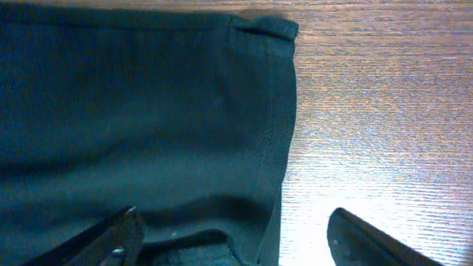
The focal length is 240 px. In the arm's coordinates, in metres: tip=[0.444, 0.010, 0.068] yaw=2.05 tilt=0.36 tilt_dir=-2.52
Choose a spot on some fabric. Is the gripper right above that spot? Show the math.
Fabric: pixel (148, 94)
Where the gripper would land: (240, 176)
Gap right in the image ≈ -0.063 m
Gap up in the image ≈ 0.054 m
Image right, in the arm's axes = (cos(yaw), sin(yaw)) = (cos(2.05), sin(2.05)) = (-0.461, 0.887)
Image up, in the arm's axes = (-sin(yaw), cos(yaw)) = (-0.887, -0.461)
Move = gap right · image right + gap up · image up = -0.063 · (-0.461, 0.887) + 0.054 · (-0.887, -0.461) = (-0.019, -0.081) m
Target = tip + move = (0.444, 0.010) + (-0.019, -0.081) = (0.425, -0.071) m
Distance to move = √((-0.019)² + (-0.081)²) = 0.083 m
Lined up (within 0.02 m)? 0.083 ≥ 0.02, so no
